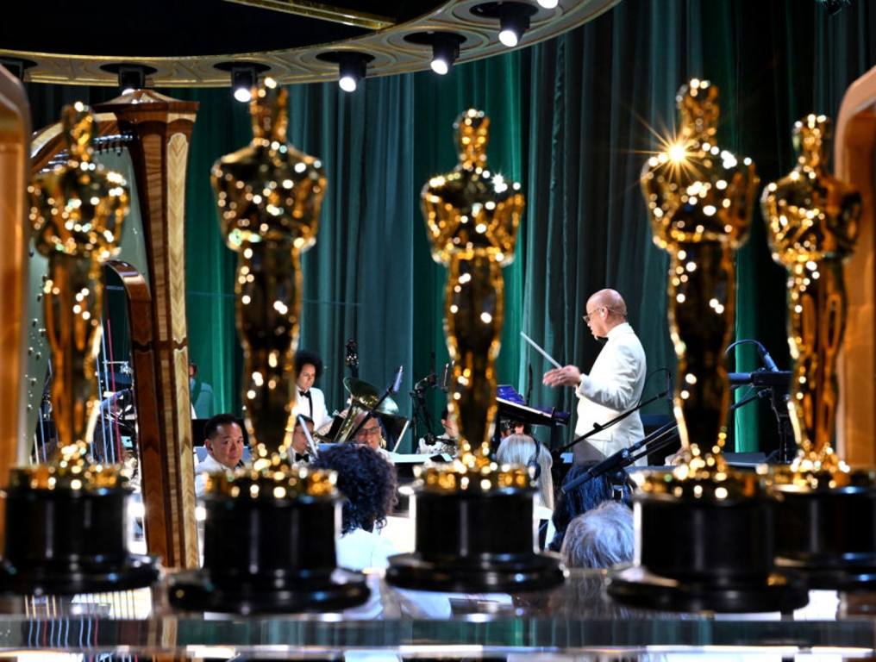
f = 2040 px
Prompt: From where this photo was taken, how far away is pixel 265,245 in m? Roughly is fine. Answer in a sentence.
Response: It's roughly 1.4 m from the lens.

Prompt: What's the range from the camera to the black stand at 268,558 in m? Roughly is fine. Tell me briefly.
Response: Around 1.4 m.

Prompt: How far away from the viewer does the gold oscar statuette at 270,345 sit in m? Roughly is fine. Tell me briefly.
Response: Looks like 1.4 m.

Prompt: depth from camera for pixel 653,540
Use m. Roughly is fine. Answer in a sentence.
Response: It's 1.4 m away.

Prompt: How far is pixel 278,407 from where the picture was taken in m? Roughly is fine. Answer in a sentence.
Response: Pixel 278,407 sits about 1.4 m away.

